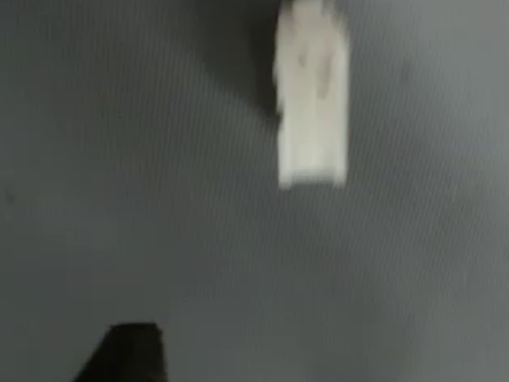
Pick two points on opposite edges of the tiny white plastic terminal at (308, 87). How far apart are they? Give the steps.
Actual size ≈ 1.3 cm
Edges: (276, 87), (348, 87)
Apparent size = 348 - 276 = 72 px
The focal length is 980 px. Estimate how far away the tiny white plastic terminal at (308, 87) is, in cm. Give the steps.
Distance from the camera = focal length · actual size / apparent size = 980 · 1.3 / 72 = 17.7 cm
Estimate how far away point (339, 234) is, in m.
0.206
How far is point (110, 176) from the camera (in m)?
0.197
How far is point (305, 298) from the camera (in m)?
0.212
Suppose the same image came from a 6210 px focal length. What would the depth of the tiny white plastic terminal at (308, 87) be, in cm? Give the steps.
Distance from the camera = focal length · actual size / apparent size = 6210 · 1.3 / 72 = 112.1 cm
